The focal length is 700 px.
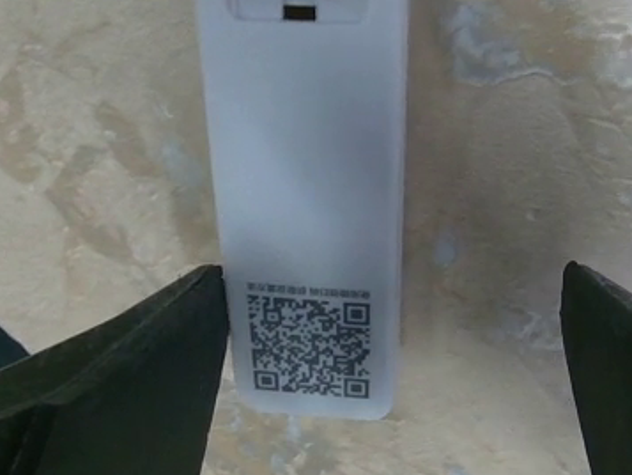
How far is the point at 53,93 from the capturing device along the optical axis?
0.508ft

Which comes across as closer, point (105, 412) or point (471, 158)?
point (105, 412)

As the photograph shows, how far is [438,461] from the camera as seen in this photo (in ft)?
0.612

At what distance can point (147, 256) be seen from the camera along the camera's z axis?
0.171 metres

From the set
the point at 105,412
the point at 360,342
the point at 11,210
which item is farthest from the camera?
the point at 11,210

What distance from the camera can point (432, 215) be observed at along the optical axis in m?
0.151

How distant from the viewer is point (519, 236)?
149 millimetres

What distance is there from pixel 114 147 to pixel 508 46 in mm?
88

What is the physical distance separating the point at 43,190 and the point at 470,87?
10.0cm

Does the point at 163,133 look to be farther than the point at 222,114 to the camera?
Yes

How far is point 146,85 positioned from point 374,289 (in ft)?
0.211

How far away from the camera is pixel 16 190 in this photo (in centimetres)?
16.9

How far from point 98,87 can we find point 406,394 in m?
0.102

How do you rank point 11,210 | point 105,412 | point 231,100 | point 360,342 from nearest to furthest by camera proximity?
1. point 105,412
2. point 231,100
3. point 360,342
4. point 11,210

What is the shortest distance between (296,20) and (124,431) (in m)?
0.068

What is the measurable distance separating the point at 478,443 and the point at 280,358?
0.064 m

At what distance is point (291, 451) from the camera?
0.194 metres

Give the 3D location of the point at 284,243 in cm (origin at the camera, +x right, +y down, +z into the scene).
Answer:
(-0.6, 0.1, 13.7)

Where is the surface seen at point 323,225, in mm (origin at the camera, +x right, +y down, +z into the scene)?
(2, -2, 133)

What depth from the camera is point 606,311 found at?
11.4 cm

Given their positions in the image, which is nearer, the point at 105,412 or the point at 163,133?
the point at 105,412

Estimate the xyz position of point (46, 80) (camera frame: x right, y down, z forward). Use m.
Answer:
(-0.057, -0.034, 0.154)

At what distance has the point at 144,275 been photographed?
0.174 meters
